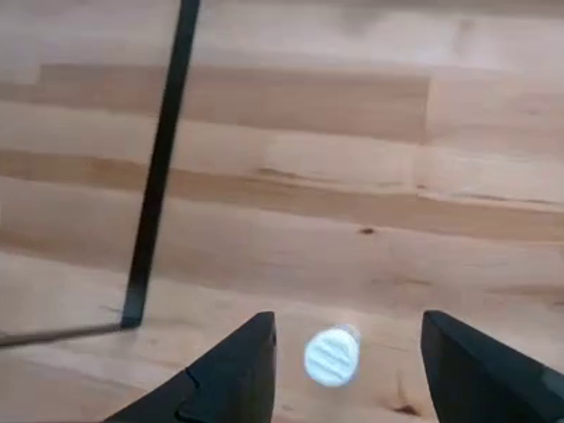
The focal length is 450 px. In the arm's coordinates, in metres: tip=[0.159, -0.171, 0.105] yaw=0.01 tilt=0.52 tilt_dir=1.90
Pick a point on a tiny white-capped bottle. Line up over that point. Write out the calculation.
Tiny white-capped bottle: pixel (332, 358)
Where the gripper would land: (378, 318)
Error right in the image ≈ -0.022 m
Error up in the image ≈ -0.020 m
Image right, in the arm's axes = (cos(yaw), sin(yaw)) = (cos(0.01), sin(0.01)) = (1.000, 0.010)
Image up, in the arm's axes = (-sin(yaw), cos(yaw)) = (-0.010, 1.000)
Move = error right × image right + error up × image up = -0.022 × (1.000, 0.010) + (-0.020) × (-0.010, 1.000) = (-0.022, -0.020) m
New position = tip + move = (0.159, -0.171) + (-0.022, -0.020) = (0.137, -0.191) m
Length of the move = √((-0.022)² + (-0.020)²) = 0.030 m
Lined up before moving (within 0.02 m)? 0.030 ≥ 0.02, so no
